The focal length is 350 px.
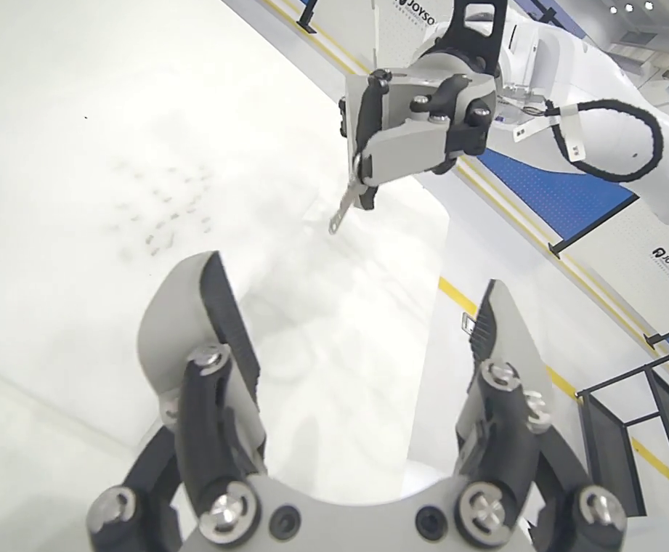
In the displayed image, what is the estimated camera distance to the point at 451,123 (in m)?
0.18

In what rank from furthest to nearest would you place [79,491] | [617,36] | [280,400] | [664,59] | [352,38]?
[617,36] > [664,59] > [352,38] > [280,400] > [79,491]

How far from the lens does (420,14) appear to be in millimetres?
2558

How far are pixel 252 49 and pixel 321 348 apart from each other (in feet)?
1.47

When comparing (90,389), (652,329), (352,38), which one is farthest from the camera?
(652,329)

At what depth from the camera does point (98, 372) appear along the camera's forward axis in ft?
0.63

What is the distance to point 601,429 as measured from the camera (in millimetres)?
1851

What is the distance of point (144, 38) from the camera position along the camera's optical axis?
0.37 metres

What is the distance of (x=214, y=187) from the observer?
309 millimetres

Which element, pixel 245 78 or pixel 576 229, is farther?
pixel 576 229

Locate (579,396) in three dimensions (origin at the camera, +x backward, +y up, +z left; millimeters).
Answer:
(-2037, -773, -1560)

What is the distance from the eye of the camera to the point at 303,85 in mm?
532

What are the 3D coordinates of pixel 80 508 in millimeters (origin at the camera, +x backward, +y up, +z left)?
(-157, -106, 117)

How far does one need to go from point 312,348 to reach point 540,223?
3517 mm

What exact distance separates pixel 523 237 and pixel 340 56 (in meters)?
2.28

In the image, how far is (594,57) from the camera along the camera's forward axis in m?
0.26

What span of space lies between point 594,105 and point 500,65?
0.07m

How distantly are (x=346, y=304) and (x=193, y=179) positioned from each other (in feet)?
0.56

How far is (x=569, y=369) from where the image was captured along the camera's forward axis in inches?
86.72

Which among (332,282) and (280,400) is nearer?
(280,400)

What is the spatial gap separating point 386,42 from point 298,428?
3244 mm

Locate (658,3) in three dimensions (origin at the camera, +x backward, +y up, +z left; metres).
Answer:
(-3.804, 3.532, -4.135)

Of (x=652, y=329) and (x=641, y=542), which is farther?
(x=652, y=329)
